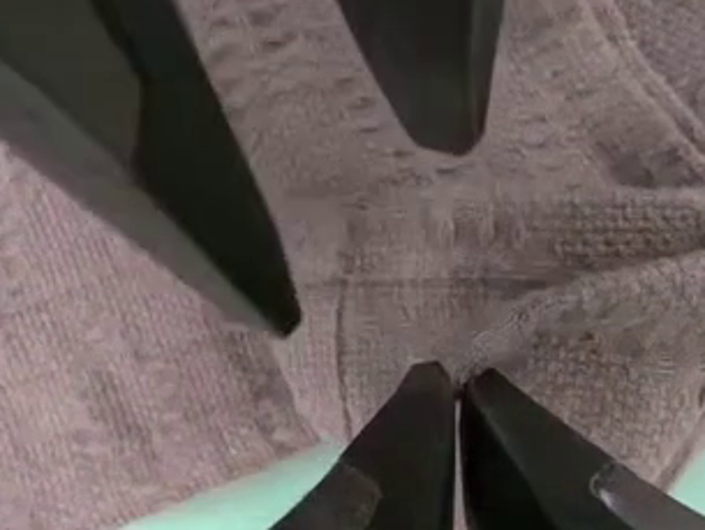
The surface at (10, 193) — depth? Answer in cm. 16.4 cm
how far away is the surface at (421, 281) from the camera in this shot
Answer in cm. 13.4 cm
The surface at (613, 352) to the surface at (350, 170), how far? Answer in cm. 5.9 cm
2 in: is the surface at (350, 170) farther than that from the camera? yes
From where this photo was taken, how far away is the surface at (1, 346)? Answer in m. 0.163 m
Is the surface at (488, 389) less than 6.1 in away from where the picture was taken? yes
